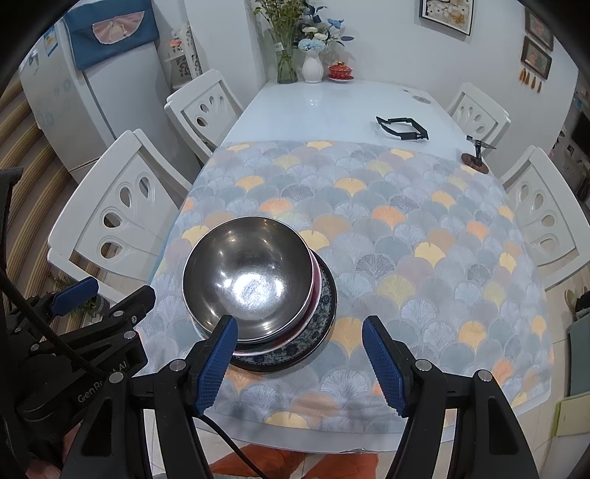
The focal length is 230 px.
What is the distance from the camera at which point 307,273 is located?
0.189m

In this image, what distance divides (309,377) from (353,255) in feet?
0.587

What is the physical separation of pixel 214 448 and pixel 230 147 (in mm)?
1032

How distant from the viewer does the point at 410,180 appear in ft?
1.295

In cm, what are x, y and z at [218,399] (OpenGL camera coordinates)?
(-9.8, -17.6, -23.7)

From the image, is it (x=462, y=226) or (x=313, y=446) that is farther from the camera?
(x=462, y=226)

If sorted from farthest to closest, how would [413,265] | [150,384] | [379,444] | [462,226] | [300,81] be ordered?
[300,81] > [462,226] > [413,265] > [379,444] > [150,384]

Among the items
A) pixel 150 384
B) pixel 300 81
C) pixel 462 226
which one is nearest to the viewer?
pixel 150 384

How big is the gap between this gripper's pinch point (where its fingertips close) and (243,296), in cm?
10.1

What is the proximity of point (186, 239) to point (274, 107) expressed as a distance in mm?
556

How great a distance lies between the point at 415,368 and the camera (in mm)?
74

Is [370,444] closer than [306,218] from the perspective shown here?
Yes

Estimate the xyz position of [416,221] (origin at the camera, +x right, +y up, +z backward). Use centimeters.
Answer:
(20.3, 6.7, -34.5)

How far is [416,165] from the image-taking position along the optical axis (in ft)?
1.367

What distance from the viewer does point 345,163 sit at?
42.5cm

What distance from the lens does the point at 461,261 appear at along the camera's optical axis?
0.301m

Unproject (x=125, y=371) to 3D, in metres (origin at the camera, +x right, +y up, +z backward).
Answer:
(-0.084, -0.054, -0.077)

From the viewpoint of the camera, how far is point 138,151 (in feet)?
1.289

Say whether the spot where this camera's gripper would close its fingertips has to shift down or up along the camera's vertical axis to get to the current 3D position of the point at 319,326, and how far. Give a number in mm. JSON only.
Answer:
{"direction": "down", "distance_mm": 39}

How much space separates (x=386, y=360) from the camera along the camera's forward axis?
0.086 meters

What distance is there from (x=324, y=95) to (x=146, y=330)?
873 mm

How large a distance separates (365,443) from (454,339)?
182mm

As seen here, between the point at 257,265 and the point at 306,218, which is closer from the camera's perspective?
the point at 257,265

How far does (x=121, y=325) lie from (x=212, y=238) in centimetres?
12.8

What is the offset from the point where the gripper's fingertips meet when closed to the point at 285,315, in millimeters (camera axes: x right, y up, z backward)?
(-10, -8, -52)

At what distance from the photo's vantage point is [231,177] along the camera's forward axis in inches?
16.77

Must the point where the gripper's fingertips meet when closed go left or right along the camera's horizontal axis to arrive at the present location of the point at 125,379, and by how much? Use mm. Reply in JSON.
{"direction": "left", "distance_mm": 67}
